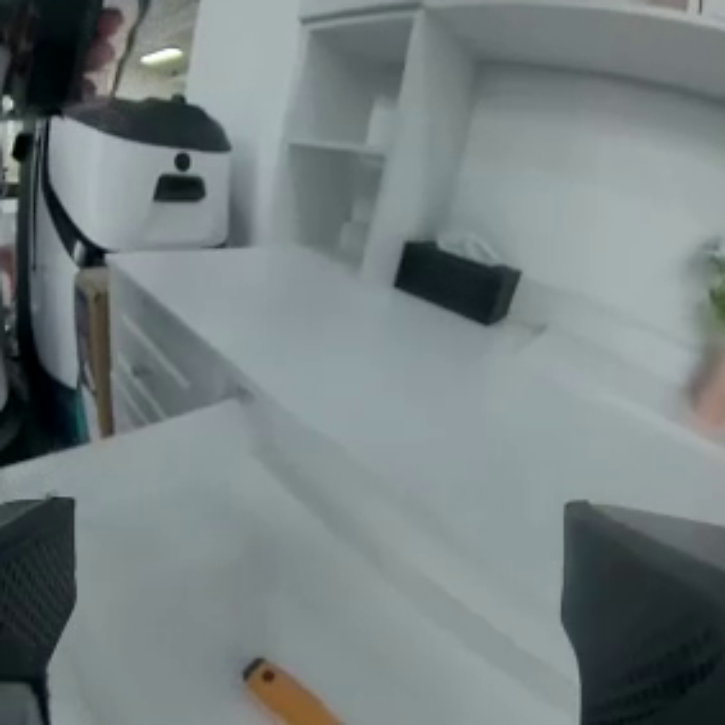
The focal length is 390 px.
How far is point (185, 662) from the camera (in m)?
0.217
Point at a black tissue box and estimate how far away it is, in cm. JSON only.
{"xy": [457, 280], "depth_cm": 67.5}
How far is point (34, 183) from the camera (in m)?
0.872
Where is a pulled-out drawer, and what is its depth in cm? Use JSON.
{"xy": [270, 585], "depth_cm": 28.8}
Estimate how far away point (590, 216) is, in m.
0.614
